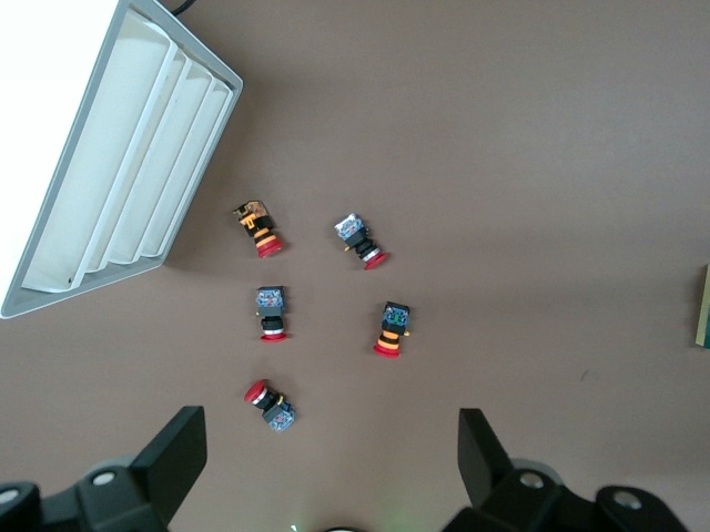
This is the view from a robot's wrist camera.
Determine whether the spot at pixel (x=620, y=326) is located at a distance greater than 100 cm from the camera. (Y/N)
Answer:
N
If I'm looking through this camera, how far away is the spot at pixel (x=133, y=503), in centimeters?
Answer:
9.6
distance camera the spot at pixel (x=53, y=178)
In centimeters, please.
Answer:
33.9
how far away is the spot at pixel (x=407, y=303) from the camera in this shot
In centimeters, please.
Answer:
63.3
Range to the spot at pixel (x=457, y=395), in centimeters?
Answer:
65.7
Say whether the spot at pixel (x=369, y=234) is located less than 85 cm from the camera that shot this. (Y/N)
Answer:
Y
